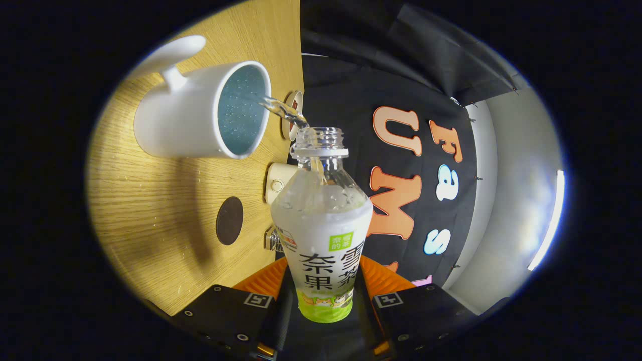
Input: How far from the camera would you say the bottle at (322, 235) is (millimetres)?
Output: 76
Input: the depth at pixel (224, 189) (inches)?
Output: 9.2
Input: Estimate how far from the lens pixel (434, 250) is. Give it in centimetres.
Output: 74.0
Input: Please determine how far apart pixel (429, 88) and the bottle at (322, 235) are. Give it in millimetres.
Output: 1363
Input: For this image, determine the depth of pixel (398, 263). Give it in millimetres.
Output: 694
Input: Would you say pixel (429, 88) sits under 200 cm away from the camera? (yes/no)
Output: Yes.
